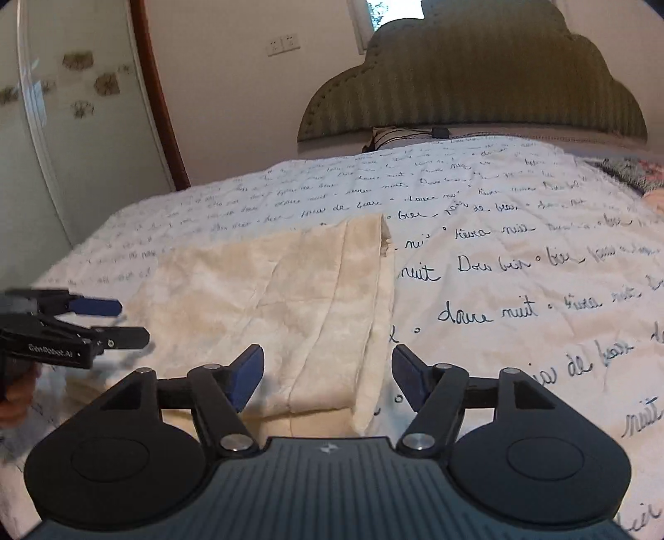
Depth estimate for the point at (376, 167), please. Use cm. about 62 centimeters
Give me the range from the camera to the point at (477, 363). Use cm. about 19 centimeters
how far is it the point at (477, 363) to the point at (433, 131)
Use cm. about 115 centimeters
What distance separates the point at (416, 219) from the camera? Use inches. about 15 inches
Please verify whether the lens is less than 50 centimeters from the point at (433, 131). no
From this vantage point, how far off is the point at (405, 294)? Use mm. about 268 millimeters
